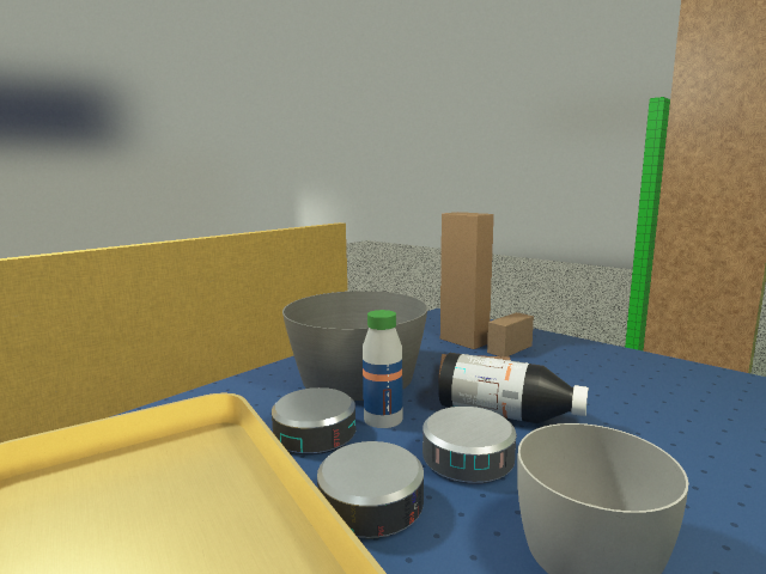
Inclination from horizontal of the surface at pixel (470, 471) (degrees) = 90
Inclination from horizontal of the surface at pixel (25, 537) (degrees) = 0
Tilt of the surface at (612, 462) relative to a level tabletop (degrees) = 85
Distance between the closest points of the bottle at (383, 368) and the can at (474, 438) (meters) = 0.05
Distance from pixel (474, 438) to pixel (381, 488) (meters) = 0.11
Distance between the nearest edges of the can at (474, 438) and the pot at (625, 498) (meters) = 0.04
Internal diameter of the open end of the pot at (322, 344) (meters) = 0.18
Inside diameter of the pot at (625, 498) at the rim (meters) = 0.10
